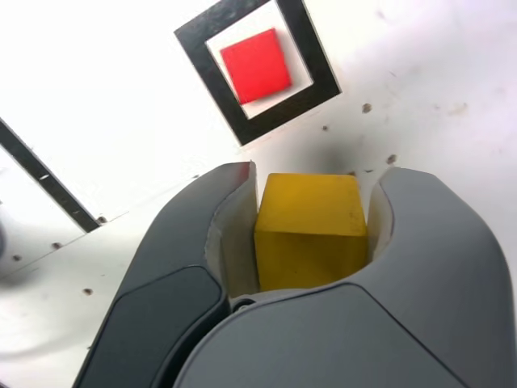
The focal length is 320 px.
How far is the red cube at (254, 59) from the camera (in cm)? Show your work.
True span ≈ 3.9 cm
Edge pixels: (246, 39), (268, 94)
Span in the image = √((268 - 246)² + (94 - 39)²) = 59 px
Distance from the camera = focal length · true span / span in the image = 320 · 3.9 / 59 = 21.2 cm
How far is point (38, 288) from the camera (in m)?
0.361
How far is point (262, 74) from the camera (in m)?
0.220
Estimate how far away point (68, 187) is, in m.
0.303
